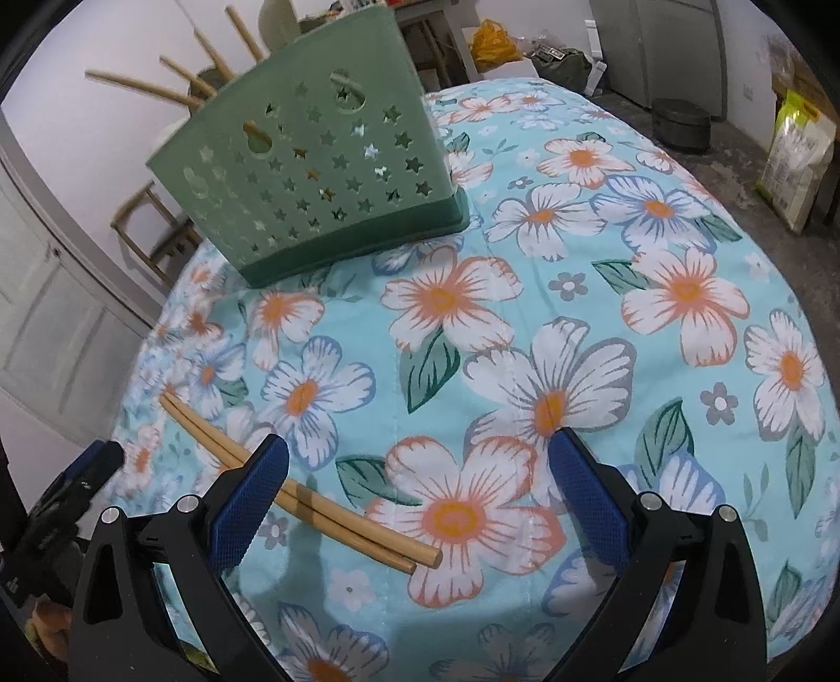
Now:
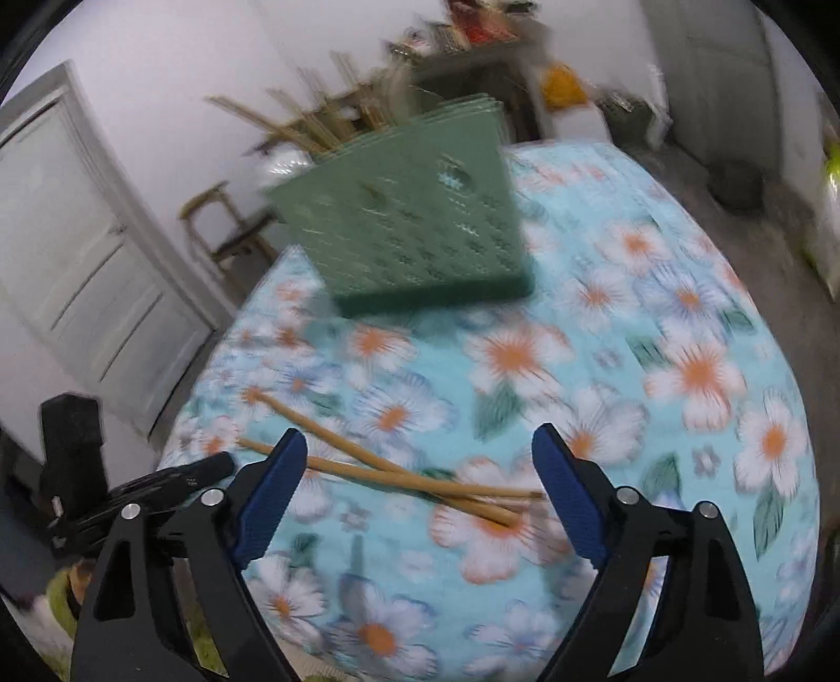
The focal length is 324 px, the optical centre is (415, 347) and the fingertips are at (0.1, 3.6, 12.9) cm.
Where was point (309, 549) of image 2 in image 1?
[235, 572]
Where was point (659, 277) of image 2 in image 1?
[617, 188]
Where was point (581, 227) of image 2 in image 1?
[517, 150]
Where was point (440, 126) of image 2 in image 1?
[320, 34]
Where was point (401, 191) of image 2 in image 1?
[286, 124]
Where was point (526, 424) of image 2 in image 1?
[471, 384]
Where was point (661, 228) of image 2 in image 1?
[611, 143]
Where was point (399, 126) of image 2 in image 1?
[276, 51]
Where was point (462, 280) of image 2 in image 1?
[373, 218]
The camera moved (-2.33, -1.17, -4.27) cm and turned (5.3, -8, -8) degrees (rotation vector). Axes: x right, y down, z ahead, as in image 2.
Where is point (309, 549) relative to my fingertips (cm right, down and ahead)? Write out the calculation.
Same point in image 1: (235, 572)
Lens distortion: too large to triangulate
Depth by eye ≈ 15.3 cm
Right of the camera ≈ -6.1 cm
Down from the camera ≈ 11.7 cm
Offset = (right, down, depth) - fingertips = (-6.1, 11.7, 15.3) - (0.1, 3.6, 12.9) = (-6.2, 8.1, 2.4) cm
Between the fingers? no
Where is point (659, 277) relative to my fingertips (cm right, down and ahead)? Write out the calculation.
Same point in image 1: (617, 188)
Lens distortion: too large to triangulate
Depth by eye ≈ 17.9 cm
Right of the camera ≈ 17.4 cm
Down from the camera ≈ -5.0 cm
Offset = (right, down, depth) - fingertips = (17.4, -5.0, 17.9) - (0.1, 3.6, 12.9) = (17.3, -8.6, 5.0) cm
Between the fingers? no
